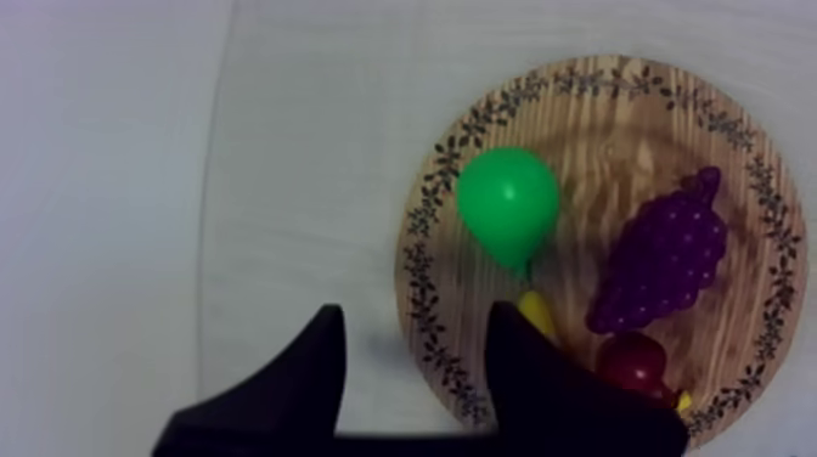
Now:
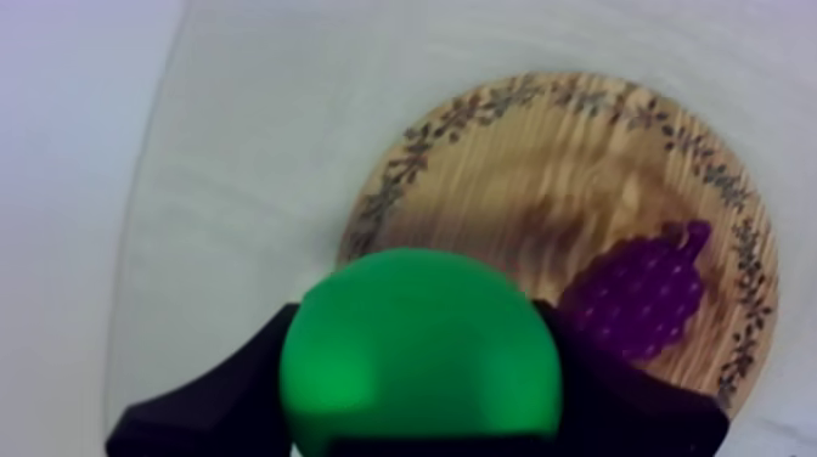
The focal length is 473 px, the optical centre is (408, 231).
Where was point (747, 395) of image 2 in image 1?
[795, 325]
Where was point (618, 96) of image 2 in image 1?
[613, 72]
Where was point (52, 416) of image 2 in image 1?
out of view
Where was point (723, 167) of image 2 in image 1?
[724, 113]
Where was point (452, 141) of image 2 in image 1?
[477, 146]
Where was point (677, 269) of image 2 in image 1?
[697, 216]
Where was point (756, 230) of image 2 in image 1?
[769, 165]
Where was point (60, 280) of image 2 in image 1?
[147, 338]
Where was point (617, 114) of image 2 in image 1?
[616, 88]
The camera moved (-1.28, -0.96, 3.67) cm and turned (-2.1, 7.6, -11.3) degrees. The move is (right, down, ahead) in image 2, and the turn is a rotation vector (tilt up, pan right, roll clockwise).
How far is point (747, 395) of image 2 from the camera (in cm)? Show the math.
Same point in image 1: (795, 325)
Lens distortion: too large to triangulate
Estimated depth ≈ 27.7 cm
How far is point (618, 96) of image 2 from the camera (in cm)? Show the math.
Same point in image 1: (613, 72)
Lens distortion: too large to triangulate
Estimated depth ≈ 30.2 cm
